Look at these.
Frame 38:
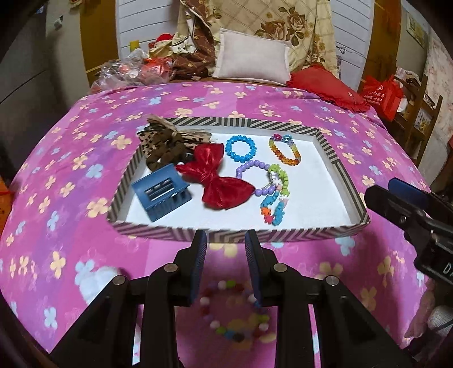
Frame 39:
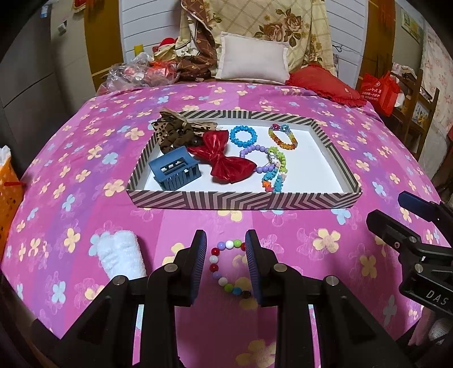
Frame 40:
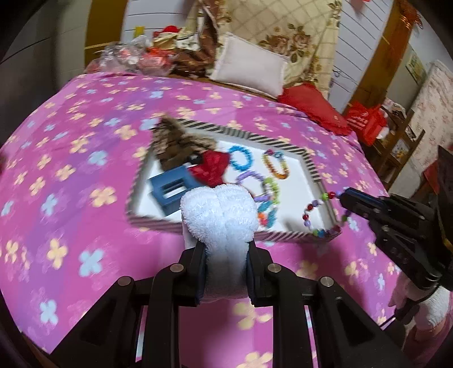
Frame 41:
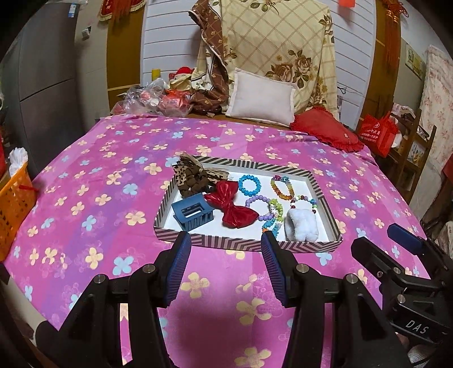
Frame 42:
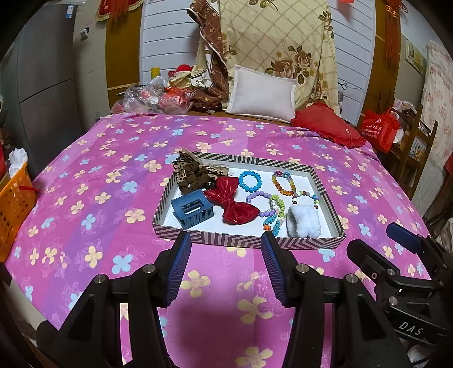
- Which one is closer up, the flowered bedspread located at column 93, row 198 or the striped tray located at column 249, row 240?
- The striped tray
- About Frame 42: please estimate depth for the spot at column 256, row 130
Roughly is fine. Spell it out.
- Sixty-five centimetres
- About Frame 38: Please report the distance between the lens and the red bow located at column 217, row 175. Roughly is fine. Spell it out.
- Twenty-three centimetres
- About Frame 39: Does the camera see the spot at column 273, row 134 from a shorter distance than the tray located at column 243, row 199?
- No
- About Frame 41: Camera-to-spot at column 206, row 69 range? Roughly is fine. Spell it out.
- Ninety centimetres
